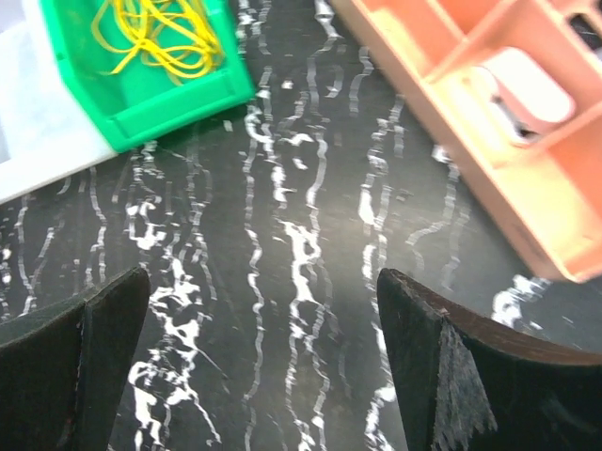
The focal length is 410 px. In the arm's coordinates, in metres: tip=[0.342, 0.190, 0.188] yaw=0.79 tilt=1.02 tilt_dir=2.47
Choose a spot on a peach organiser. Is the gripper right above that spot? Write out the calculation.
Peach organiser: pixel (578, 192)
Spot straight below the gripper: (310, 280)
Offset right in the image ≈ 0.198 m
Offset up in the image ≈ 0.061 m
Image right, in the arm's axes = (cos(yaw), sin(yaw)) = (cos(0.79), sin(0.79)) = (0.704, 0.710)
Image up, in the arm's axes = (-sin(yaw), cos(yaw)) = (-0.710, 0.704)
Move = offset right · image right + offset up · image up = 0.198 · (0.704, 0.710) + 0.061 · (-0.710, 0.704) = (0.096, 0.184) m
Goal = tip + move = (0.342, 0.190) + (0.096, 0.184) = (0.438, 0.374) m
Length of the move = √(0.096² + 0.184²) = 0.208 m
Lined up (within 0.02 m)? 0.208 ≥ 0.02, so no
